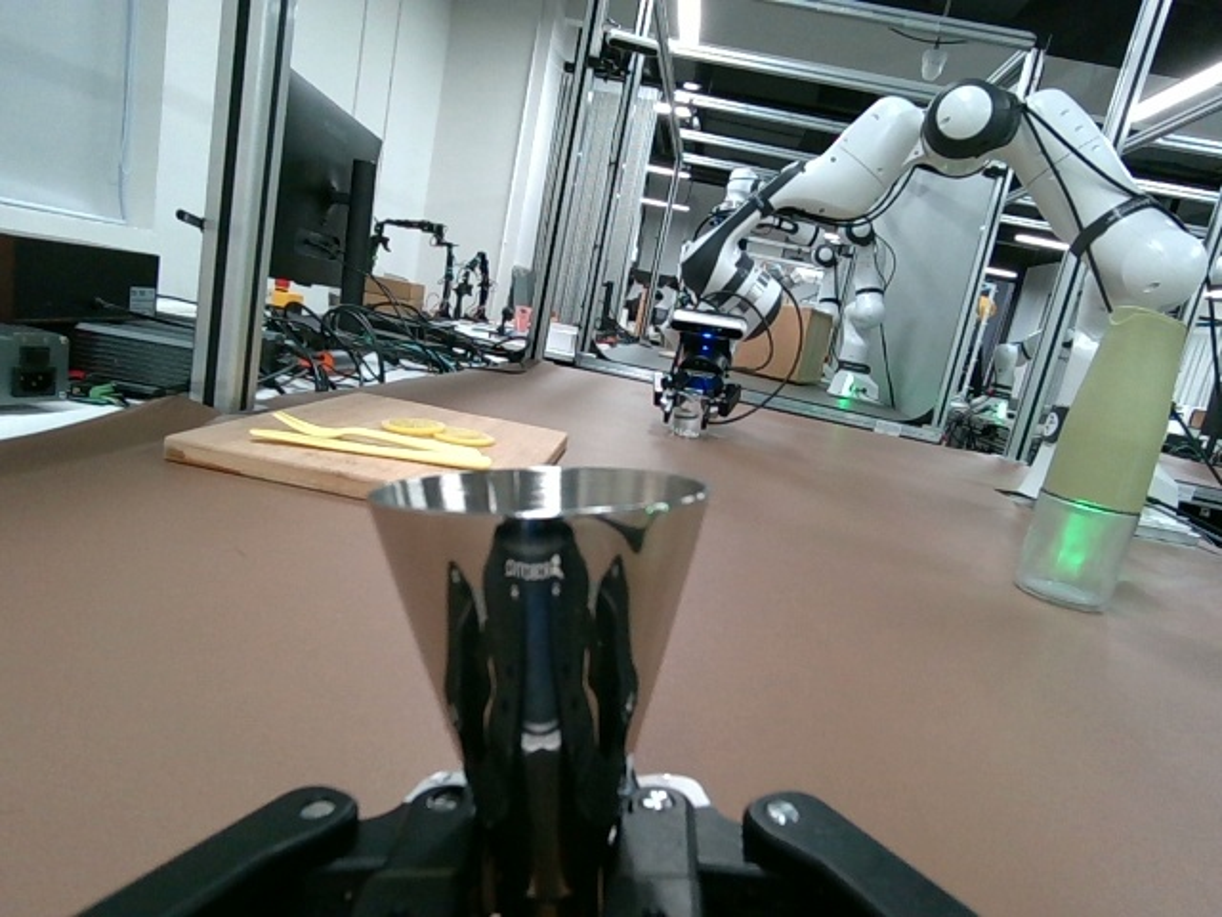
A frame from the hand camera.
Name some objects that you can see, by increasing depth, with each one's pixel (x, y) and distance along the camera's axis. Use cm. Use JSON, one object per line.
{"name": "wooden cutting board", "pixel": [228, 446], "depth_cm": 50.7}
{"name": "gray power supply box", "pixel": [33, 362], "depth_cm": 55.7}
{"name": "yellow wooden utensil", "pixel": [472, 459], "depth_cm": 57.7}
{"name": "yellow lemon slice", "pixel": [409, 426], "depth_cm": 64.4}
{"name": "yellow lemon slice", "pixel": [451, 434], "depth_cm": 66.1}
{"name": "gray power supply box", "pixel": [149, 358], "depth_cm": 67.0}
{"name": "black computer monitor", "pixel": [323, 216], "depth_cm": 131.1}

